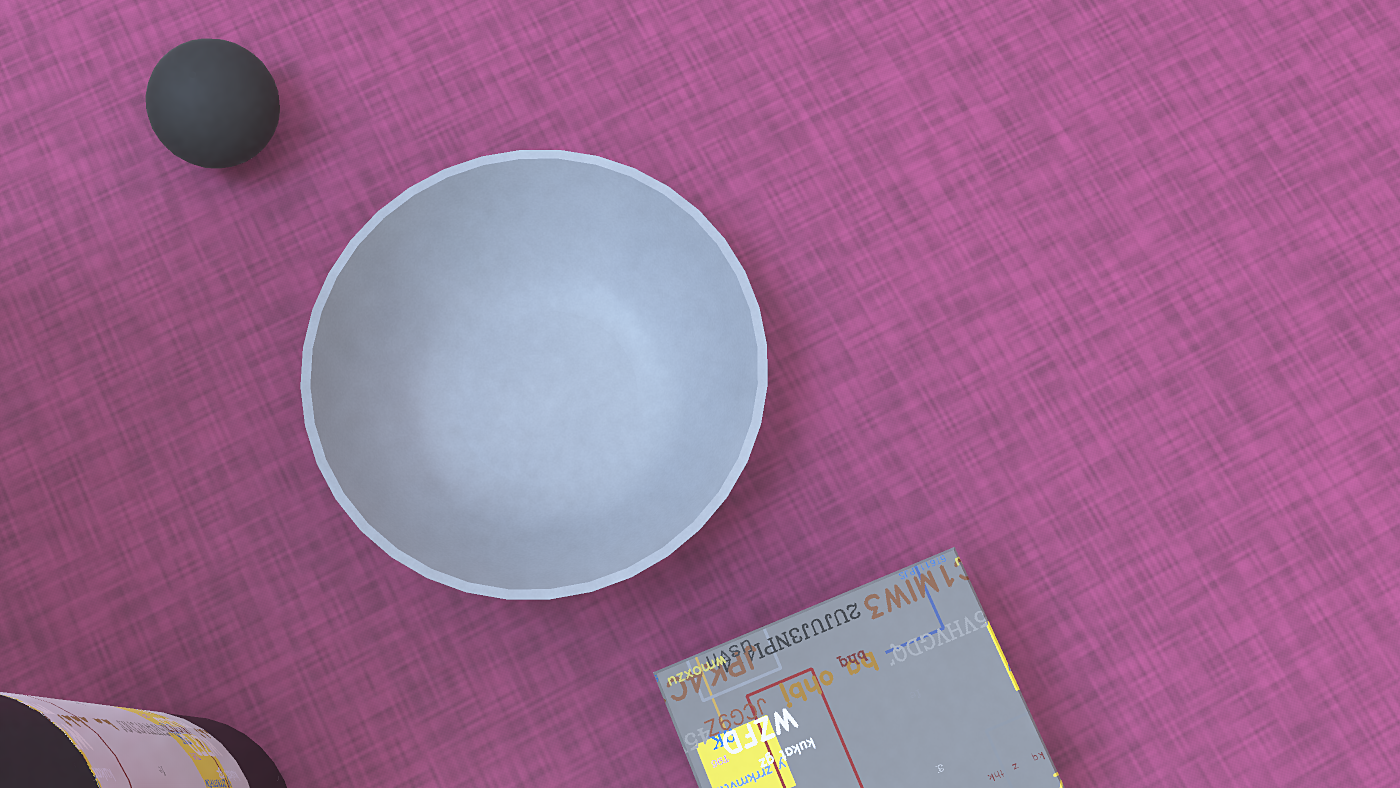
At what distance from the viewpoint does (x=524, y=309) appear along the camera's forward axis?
1.649 feet

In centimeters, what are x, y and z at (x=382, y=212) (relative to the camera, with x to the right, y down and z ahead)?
(-9.9, -5.7, 47.0)

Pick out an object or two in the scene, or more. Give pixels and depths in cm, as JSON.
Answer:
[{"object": "ball", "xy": [212, 103], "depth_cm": 48.2}]

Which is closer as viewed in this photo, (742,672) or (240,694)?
(742,672)

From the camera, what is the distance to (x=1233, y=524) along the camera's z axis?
19.22 inches

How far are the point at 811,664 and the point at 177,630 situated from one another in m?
0.21

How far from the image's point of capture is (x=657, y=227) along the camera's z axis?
48.3 centimetres

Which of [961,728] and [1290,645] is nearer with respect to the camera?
[961,728]

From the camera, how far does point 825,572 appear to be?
0.48 metres

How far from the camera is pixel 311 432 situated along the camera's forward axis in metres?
0.45

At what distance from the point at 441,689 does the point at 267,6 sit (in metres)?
0.25

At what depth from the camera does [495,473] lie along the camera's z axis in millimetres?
489

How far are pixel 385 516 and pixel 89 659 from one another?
0.11 metres

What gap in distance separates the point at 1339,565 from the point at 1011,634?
0.11 m

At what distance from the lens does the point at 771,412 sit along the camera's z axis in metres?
0.50

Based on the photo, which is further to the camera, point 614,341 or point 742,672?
point 614,341

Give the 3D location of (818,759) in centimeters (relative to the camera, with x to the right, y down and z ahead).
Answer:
(3.3, 10.1, 41.5)

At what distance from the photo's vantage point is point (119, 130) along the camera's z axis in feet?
1.72
